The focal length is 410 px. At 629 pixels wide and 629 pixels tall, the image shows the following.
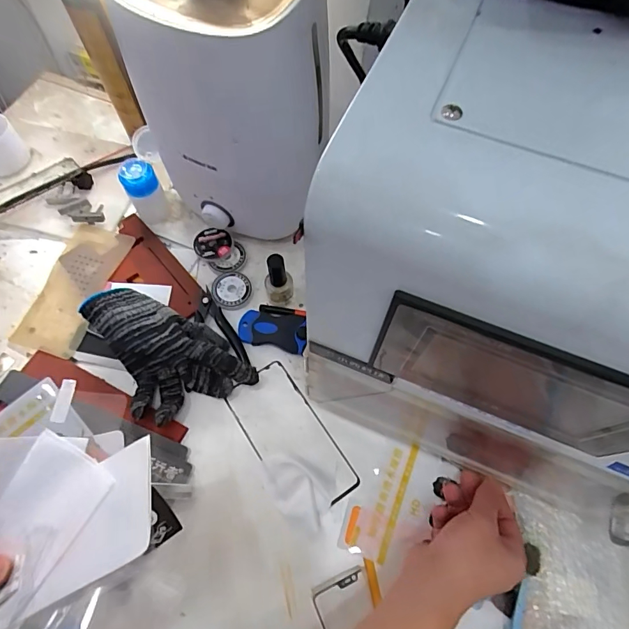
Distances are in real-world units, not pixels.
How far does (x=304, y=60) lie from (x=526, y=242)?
11.53 inches

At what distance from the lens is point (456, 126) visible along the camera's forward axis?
16.2 cm

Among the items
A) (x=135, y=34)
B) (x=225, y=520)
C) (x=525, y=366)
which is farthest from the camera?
(x=225, y=520)

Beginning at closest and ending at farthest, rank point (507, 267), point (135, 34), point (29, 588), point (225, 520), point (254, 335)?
point (507, 267), point (29, 588), point (135, 34), point (225, 520), point (254, 335)

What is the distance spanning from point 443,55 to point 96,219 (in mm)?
487

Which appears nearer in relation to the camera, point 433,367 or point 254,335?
point 433,367

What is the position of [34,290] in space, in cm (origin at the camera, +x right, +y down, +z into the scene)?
(-33.6, -2.8, 50.4)

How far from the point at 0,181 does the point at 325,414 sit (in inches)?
20.77

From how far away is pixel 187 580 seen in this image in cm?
37.5

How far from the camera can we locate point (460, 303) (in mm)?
169

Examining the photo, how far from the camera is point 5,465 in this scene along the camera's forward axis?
1.059 feet

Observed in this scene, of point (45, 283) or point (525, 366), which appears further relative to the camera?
point (45, 283)

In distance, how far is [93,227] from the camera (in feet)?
1.753

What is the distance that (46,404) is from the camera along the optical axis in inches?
17.18

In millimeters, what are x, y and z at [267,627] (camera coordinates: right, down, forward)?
(-42, 278, 360)

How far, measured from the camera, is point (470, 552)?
12.12 inches

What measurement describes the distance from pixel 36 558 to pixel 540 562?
0.409m

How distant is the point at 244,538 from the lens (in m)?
0.392

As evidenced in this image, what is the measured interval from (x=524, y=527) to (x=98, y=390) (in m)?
0.452

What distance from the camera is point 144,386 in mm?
440

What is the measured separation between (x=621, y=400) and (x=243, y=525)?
34.4cm

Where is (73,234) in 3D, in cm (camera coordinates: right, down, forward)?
(-30.6, -10.2, 53.6)

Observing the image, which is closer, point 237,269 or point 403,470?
point 403,470
